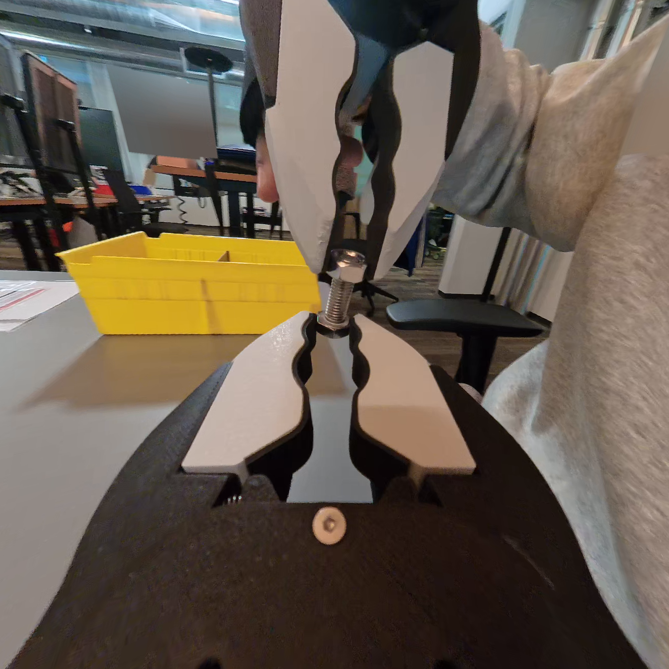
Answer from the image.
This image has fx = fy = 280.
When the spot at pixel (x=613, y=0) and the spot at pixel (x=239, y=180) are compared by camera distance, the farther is the spot at pixel (x=613, y=0).
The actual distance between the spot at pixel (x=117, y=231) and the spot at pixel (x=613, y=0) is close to 5.14 m.
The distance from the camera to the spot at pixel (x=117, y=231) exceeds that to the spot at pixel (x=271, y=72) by 3.48 m.
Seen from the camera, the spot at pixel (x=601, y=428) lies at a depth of 0.16 m.
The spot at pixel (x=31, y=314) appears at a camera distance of 0.40 m.
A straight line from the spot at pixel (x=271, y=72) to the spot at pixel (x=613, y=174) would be 0.25 m long.
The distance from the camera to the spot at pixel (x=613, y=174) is 0.20 m.
